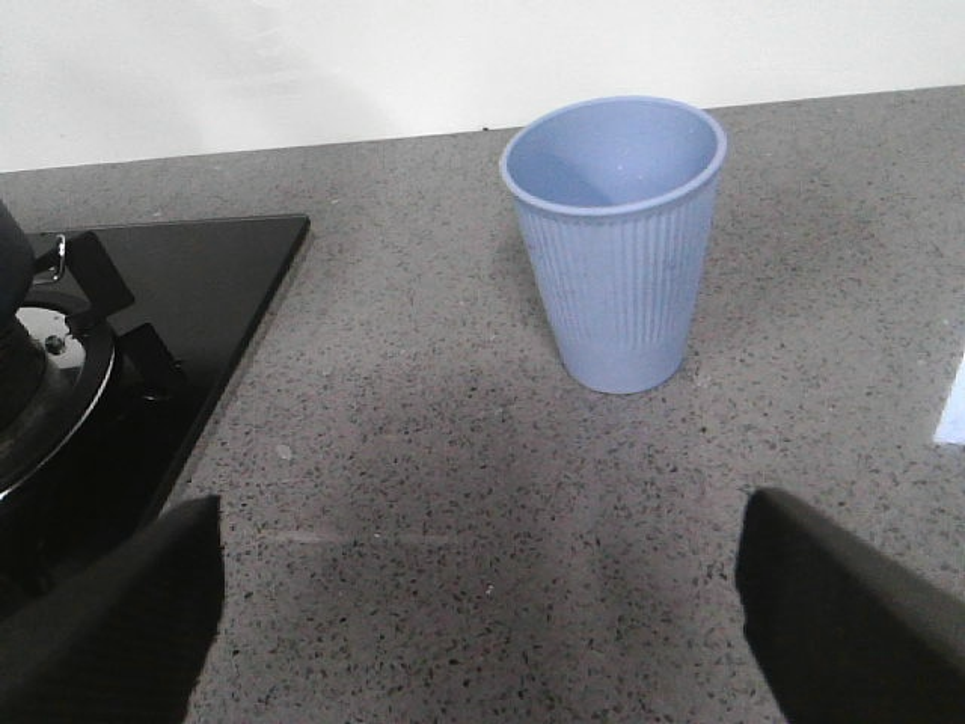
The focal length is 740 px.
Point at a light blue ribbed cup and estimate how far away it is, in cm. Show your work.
Location: (611, 177)
Edges: (570, 371), (625, 97)
Size in pixels = √((625 - 570)² + (371 - 97)²) = 279 px
Real size ≈ 11.6 cm
Depth = focal length × real size / size in pixels = 740 × 11.6 / 279 = 30.8 cm
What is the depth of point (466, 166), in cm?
49.3
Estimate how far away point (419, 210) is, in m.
0.467
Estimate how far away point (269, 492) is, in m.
0.322
